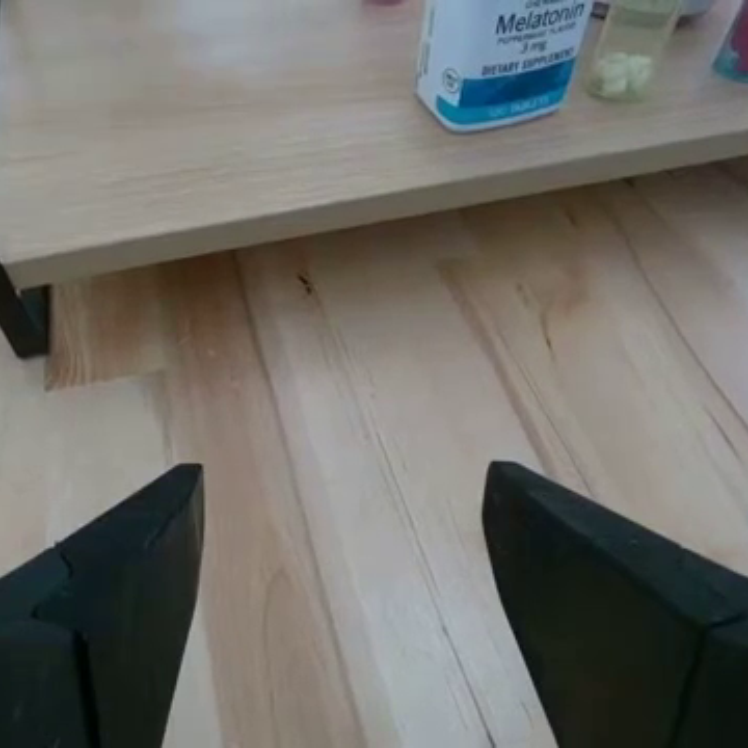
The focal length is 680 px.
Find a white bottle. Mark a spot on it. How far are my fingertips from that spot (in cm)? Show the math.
Where the fingertips would meet: pixel (359, 492), depth ≈ 10.9 cm
White bottle: pixel (499, 44), depth ≈ 21.7 cm
Forward = object depth - fingertip depth = 21.7 - 10.9 = 10.8 cm
Right of the fingertips ≈ 5.5 cm
Down from the fingertips ≈ -12.5 cm
Total distance = √(forward² + right² + down²) = √(10.8² + 5.5² + (-12.5)²) = 17.4 cm
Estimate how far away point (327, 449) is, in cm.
22.3
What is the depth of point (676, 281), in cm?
26.3
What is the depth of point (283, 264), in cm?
27.6
